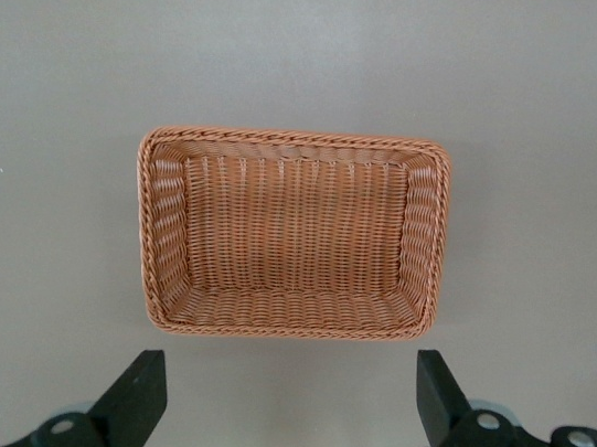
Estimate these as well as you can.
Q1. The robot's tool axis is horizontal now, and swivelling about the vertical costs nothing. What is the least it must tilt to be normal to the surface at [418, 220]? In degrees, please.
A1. approximately 24 degrees

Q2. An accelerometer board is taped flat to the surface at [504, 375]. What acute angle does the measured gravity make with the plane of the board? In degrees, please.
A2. approximately 90 degrees

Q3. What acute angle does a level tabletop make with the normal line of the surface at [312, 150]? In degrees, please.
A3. approximately 25 degrees

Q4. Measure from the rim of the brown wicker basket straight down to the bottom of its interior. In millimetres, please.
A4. approximately 58 millimeters

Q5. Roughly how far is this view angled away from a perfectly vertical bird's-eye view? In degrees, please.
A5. approximately 16 degrees

